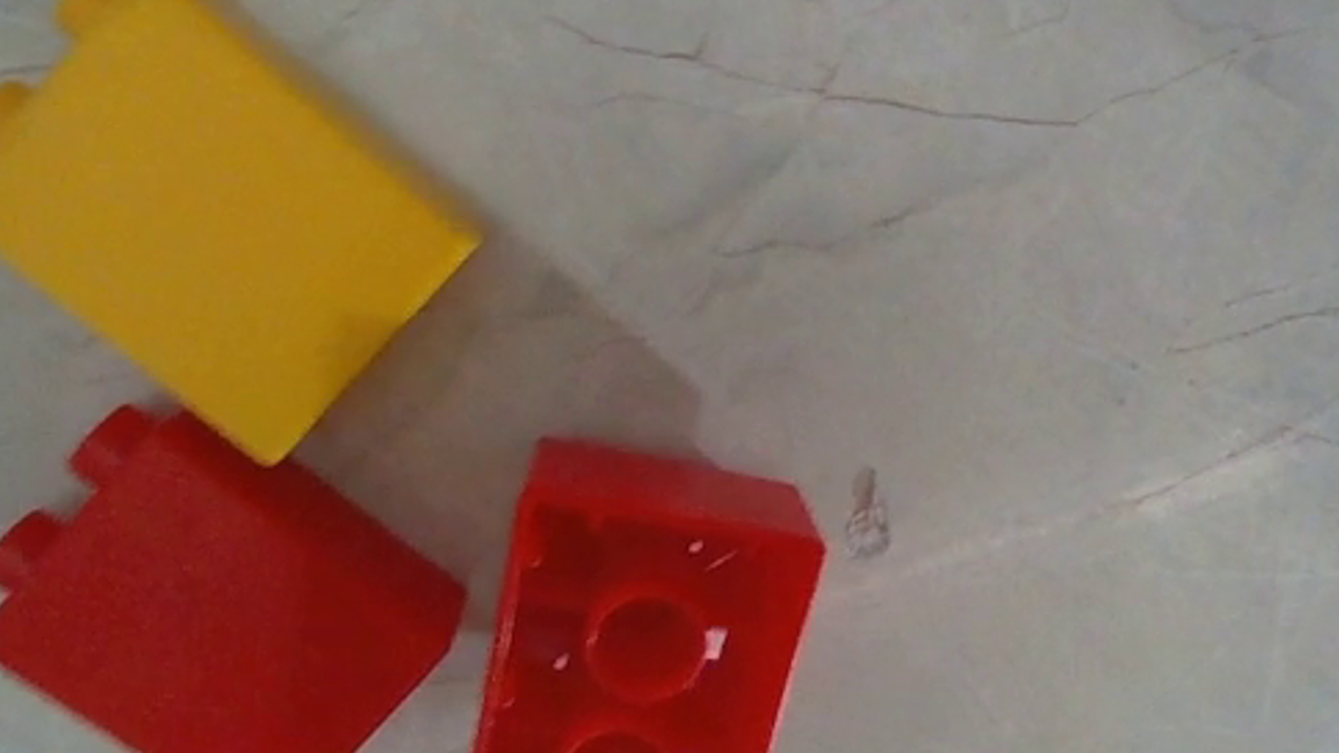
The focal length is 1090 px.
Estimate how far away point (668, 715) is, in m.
0.118
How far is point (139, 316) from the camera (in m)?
0.105
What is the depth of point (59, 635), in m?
0.112
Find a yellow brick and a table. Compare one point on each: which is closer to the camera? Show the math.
Yellow brick: pixel (200, 211), depth ≈ 10.3 cm
Table: pixel (1155, 156), depth ≈ 13.0 cm
Depths: 10.3 < 13.0
Answer: yellow brick
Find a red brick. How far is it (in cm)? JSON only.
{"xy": [634, 682], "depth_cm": 11.5}
